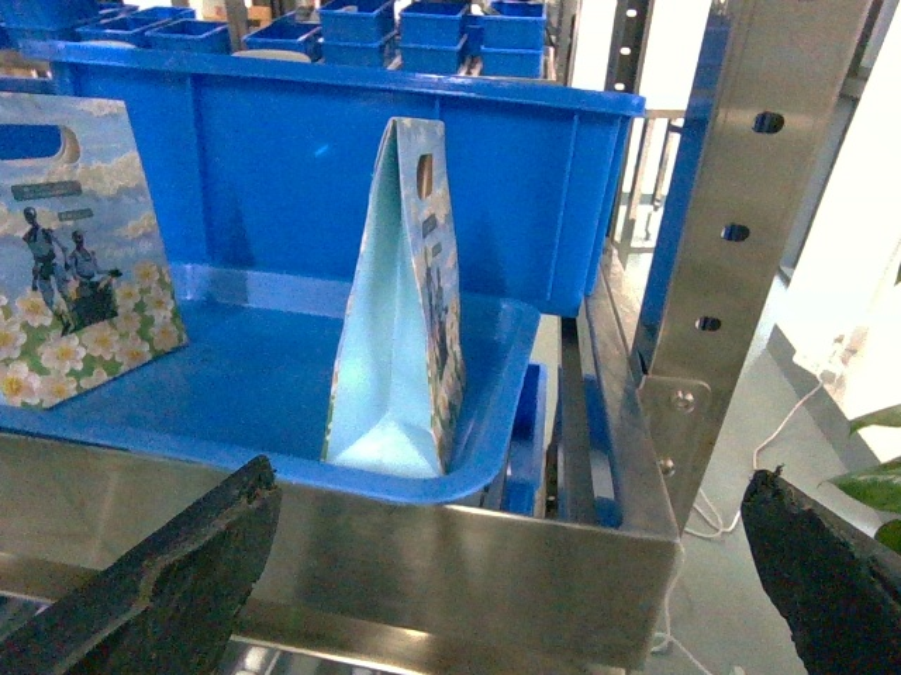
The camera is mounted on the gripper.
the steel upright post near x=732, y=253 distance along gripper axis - 18.3 cm
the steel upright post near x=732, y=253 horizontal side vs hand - right
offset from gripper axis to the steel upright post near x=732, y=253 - right by 11.8 cm; down by 2.6 cm
